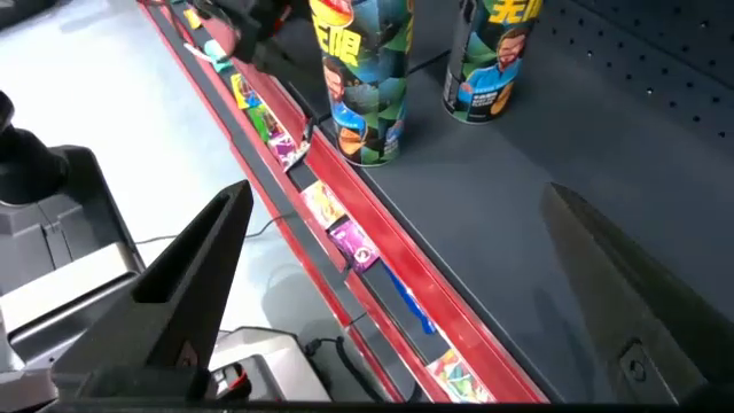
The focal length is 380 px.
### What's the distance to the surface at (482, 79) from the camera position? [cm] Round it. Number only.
33

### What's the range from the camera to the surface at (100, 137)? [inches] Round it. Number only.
66

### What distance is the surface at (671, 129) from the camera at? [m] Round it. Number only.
0.37

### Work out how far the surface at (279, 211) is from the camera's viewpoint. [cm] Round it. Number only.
126

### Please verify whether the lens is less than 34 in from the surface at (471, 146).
yes

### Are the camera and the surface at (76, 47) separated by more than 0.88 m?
yes

